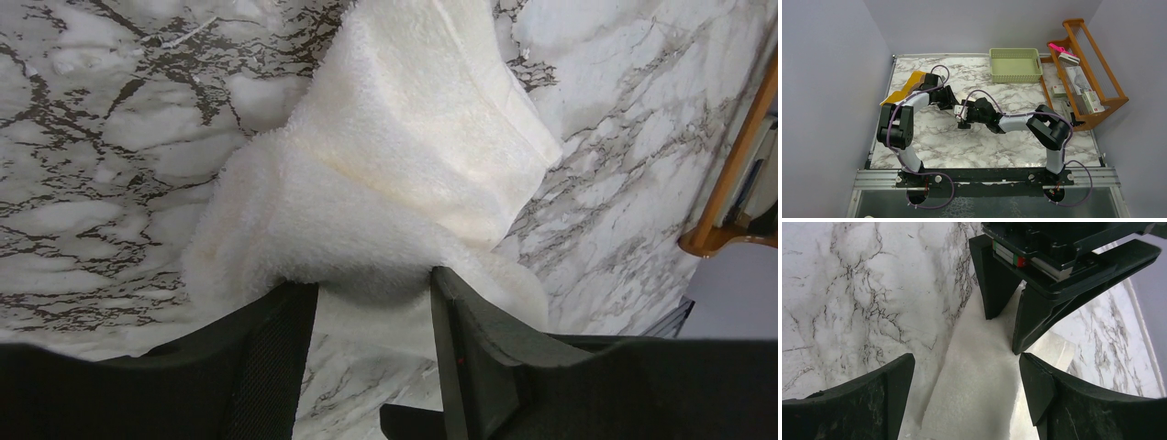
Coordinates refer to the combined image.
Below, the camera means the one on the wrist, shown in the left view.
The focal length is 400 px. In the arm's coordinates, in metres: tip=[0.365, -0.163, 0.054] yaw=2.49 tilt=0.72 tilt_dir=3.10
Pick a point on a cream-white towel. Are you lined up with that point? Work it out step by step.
Cream-white towel: at (403, 156)
Going straight down, the gripper lands at: (373, 274)
Error right in the image ~ 0.022 m
Error up in the image ~ 0.038 m
Image right, in the arm's axes = (cos(yaw), sin(yaw)) = (cos(2.49), sin(2.49)) = (-0.795, 0.606)
Image up, in the arm's axes = (-sin(yaw), cos(yaw)) = (-0.606, -0.795)
Move = error right * image right + error up * image up = 0.022 * (-0.795, 0.606) + 0.038 * (-0.606, -0.795) = (-0.041, -0.017) m
Target = tip + move = (0.365, -0.163) + (-0.041, -0.017) = (0.324, -0.180) m
Length of the move = sqrt((-0.041)**2 + (-0.017)**2) = 0.044 m
Lined up (within 0.02 m)? 0.044 >= 0.02, so no
